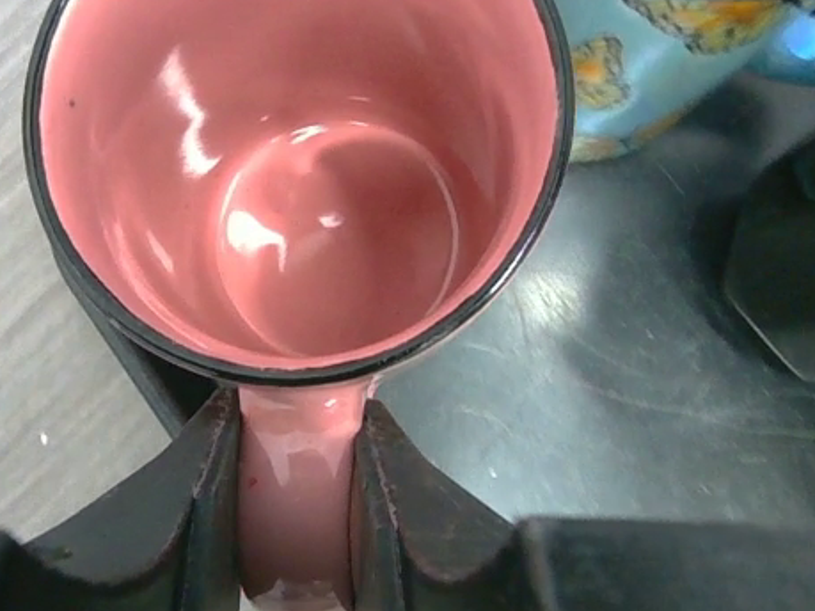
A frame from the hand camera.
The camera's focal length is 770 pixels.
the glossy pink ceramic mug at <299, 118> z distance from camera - 14.7 cm
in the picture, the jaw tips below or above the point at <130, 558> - above
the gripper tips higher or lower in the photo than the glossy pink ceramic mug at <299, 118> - lower
